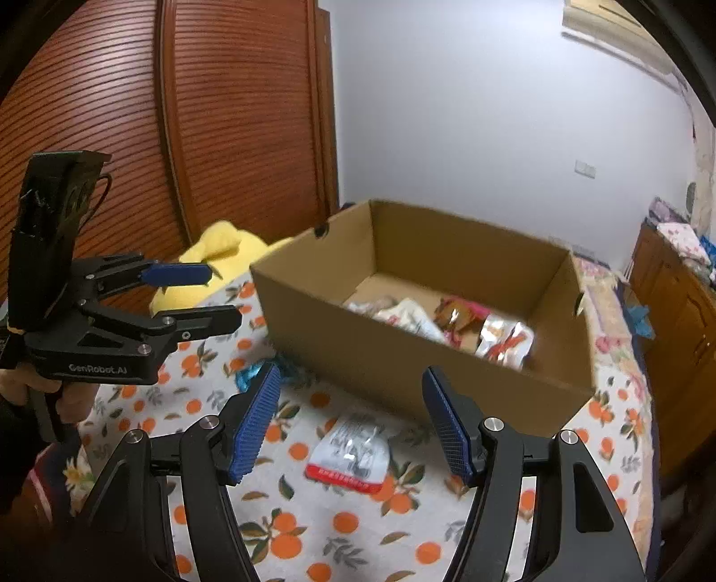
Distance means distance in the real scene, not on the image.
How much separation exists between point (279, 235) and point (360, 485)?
3.454 ft

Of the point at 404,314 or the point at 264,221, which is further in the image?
the point at 264,221

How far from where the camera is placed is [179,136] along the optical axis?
0.585 metres

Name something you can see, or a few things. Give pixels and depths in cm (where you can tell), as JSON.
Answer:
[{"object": "red bottom band", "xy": [347, 480]}, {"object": "white packet", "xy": [410, 318], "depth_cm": 32.0}]

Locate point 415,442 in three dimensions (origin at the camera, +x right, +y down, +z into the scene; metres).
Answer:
(0.061, 0.136, 0.225)

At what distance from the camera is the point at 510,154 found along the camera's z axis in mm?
1465

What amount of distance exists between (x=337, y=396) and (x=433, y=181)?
6.520 ft

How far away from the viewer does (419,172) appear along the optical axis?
6.230 feet

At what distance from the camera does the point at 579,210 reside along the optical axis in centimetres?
136.8

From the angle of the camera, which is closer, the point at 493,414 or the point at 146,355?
the point at 146,355

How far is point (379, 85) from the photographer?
5.326 ft

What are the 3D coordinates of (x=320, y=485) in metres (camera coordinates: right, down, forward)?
(-0.026, 0.162, 0.195)

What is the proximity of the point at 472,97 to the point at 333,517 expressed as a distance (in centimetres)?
210.9

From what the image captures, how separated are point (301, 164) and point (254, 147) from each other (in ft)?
0.921

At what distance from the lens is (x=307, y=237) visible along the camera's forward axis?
309mm

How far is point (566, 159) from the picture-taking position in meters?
1.245

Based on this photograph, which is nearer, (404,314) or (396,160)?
(404,314)

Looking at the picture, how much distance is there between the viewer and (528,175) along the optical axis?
1476 millimetres
